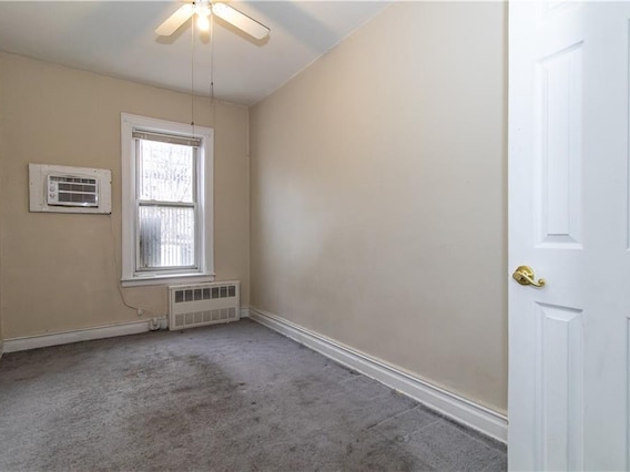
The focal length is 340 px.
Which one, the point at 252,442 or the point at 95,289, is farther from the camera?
the point at 95,289

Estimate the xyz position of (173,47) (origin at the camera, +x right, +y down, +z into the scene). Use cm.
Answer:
(-123, -165, 298)

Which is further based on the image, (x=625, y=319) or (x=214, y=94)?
(x=214, y=94)

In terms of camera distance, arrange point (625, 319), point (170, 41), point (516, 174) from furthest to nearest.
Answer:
point (170, 41), point (516, 174), point (625, 319)

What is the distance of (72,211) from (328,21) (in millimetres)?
2980

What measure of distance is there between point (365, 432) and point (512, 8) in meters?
2.09

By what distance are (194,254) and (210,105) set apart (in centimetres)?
182

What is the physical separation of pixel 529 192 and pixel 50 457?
247 cm

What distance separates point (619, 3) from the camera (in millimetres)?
1049

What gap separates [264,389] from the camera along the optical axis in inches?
91.8

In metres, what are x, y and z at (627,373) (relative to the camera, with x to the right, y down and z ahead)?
(0.99, 0.44, 1.05)

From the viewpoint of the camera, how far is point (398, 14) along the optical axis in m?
2.27

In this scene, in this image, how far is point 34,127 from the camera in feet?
10.7

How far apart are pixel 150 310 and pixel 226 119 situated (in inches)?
96.6

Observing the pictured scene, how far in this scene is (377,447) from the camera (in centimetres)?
169

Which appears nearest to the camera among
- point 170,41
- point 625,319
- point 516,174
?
point 625,319

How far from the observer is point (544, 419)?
49.5 inches

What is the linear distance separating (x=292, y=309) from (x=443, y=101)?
2428mm

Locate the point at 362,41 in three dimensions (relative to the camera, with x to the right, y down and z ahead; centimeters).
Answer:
(36, -149, 258)

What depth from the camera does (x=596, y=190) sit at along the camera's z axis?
1.12m

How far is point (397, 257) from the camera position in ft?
7.55

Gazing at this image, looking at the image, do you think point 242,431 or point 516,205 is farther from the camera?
point 242,431

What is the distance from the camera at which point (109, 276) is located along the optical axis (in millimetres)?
3591
